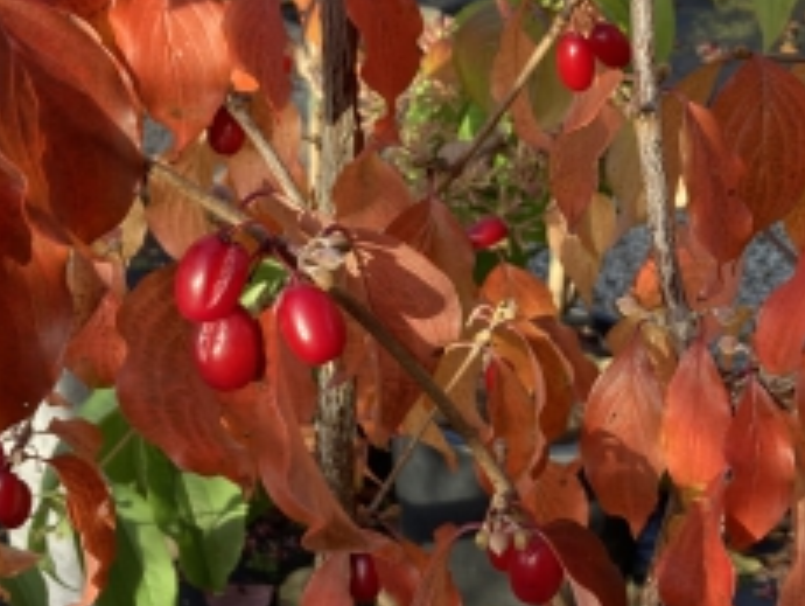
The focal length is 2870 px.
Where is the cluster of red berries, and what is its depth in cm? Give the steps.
Location: (239, 327)
Opposite edges: (176, 281), (337, 359)
Size in pixels = sqrt((337 - 176)^2 + (359 - 281)^2) = 179 px
Actual size ≈ 4.2 cm
Depth = focal length * actual size / size in pixels = 2870 * 4.2 / 179 = 67.3 cm
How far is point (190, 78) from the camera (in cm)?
73.6
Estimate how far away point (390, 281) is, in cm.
73.8
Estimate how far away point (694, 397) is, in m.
0.757
